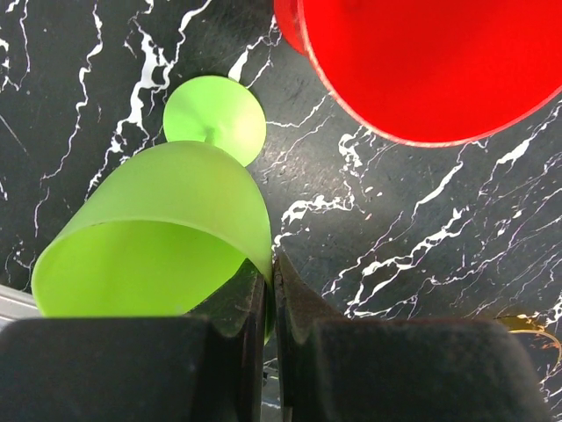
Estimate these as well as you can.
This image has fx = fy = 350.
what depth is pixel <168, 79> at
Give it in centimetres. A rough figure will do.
About 24 cm from the camera.
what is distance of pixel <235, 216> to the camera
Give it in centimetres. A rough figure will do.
Approximately 12 cm.
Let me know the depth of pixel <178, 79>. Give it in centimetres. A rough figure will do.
Roughly 24 cm.
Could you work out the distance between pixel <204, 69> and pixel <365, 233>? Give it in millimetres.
They're about 197 mm apart.
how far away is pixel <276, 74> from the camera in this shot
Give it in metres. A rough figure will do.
0.24 m from the camera.
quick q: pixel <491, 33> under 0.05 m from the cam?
No.
